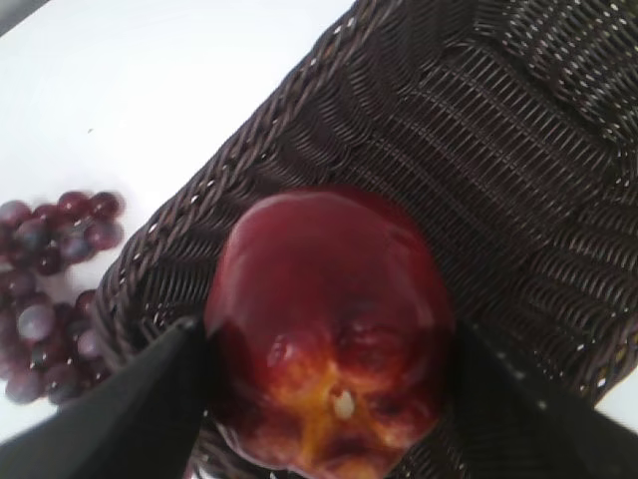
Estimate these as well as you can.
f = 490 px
(1) I'm checking: point (507, 371) further than 0.2 metres from the camera?
Solution: no
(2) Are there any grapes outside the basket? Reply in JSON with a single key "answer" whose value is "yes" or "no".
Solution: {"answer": "yes"}
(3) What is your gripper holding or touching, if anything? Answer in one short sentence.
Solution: My gripper is holding a round, dark red fruit that looks like an apple.
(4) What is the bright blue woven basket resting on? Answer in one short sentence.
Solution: The woven basket is dark brown, not bright blue, and it rests on a white surface.
(5) delta depth point (392, 180) vs point (405, 332)? (in meters)
Solution: About 0.185 metres.
(6) Need depth of the apple seen at (329, 330) from the camera. (in meters)
Solution: About 0.099 metres.
